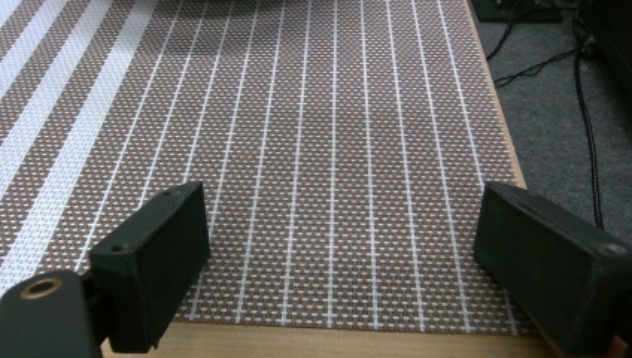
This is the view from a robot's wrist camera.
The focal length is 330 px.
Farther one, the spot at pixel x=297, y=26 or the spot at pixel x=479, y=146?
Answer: spot at pixel x=297, y=26
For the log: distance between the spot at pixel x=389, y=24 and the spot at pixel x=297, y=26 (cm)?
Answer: 4.4
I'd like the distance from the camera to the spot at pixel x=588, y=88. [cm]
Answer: 101.4
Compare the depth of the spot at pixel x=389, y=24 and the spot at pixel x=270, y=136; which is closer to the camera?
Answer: spot at pixel x=270, y=136
